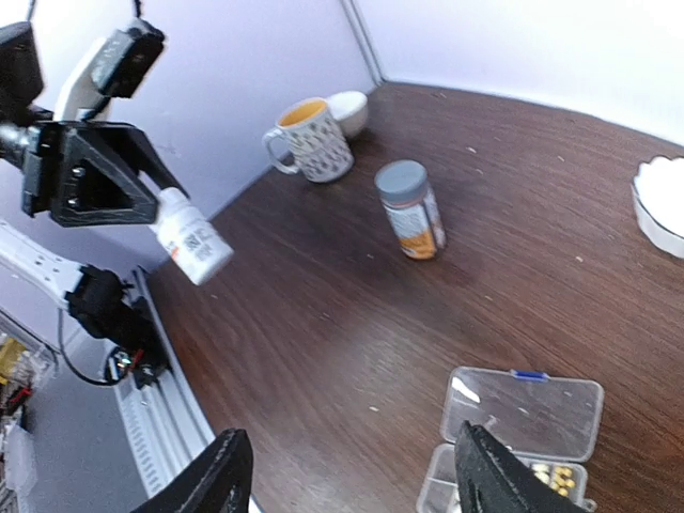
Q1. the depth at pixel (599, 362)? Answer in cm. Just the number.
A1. 26.4

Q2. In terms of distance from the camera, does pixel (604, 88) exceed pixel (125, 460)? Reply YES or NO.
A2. YES

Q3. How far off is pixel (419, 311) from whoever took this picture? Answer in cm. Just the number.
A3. 37.8

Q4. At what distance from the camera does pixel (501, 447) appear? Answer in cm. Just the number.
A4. 7.6

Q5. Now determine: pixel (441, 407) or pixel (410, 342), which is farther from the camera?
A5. pixel (410, 342)

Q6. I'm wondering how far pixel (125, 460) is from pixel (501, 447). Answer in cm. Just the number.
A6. 50.4

